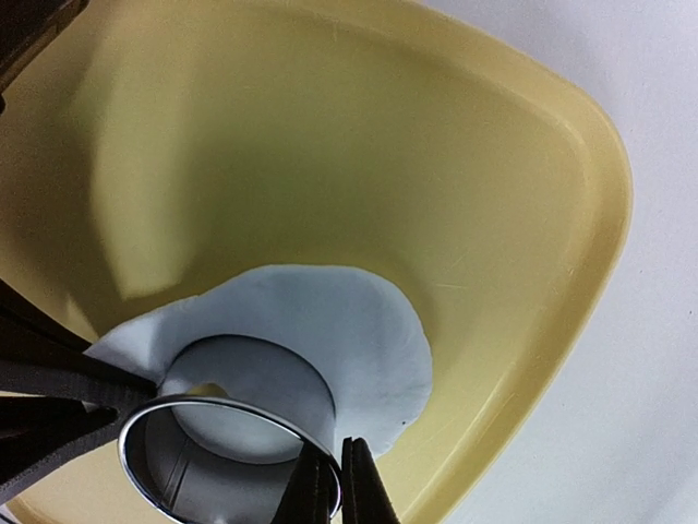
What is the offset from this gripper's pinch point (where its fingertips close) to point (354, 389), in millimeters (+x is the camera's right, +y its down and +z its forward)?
(2, -15, 11)

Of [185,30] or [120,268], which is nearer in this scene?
[185,30]

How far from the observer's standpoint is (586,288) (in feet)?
0.333

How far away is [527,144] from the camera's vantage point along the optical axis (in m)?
0.091

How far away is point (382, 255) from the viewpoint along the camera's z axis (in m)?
0.100

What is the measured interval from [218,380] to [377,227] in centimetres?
5.7

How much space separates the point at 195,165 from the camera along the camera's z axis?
9.1 cm

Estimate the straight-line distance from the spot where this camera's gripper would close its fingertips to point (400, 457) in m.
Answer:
0.042

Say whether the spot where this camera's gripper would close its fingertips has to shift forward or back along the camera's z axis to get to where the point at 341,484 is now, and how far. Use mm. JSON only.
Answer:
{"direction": "back", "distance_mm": 20}

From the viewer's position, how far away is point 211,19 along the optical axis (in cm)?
7.9

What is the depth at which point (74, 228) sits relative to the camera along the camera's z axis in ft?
0.314

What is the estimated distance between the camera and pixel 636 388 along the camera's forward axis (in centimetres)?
12.4

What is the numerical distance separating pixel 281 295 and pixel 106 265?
5.7cm

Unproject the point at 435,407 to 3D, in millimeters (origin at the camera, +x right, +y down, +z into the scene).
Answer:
(32, 49, 117)

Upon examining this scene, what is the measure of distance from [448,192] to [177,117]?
0.074m

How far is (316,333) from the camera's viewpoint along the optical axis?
100mm

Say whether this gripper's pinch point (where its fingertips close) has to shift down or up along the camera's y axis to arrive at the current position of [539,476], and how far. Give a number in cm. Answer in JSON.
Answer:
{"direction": "down", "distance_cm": 4.7}

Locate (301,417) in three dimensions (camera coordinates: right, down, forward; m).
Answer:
(-0.010, 0.038, 0.086)

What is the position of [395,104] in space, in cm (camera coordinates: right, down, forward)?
(1.4, -4.0, 8.8)

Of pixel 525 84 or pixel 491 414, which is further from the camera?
pixel 491 414

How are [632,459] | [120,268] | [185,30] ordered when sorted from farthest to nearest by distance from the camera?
[632,459]
[120,268]
[185,30]

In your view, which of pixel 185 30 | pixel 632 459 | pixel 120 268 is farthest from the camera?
pixel 632 459

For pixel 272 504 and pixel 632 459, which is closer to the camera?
pixel 272 504

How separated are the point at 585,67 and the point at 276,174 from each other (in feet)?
0.317

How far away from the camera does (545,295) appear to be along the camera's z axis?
10.4 centimetres

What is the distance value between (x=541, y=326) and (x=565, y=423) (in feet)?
0.192

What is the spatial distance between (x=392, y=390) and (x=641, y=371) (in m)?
0.116
